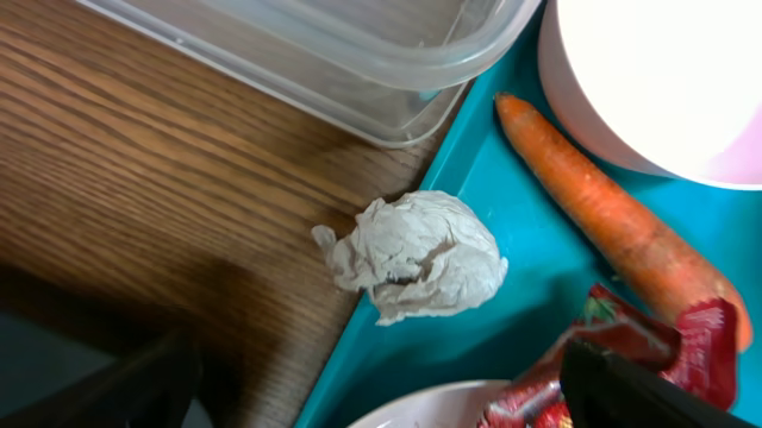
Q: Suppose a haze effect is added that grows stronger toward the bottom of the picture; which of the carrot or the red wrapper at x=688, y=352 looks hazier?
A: The red wrapper
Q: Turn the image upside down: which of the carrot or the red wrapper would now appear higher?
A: The red wrapper
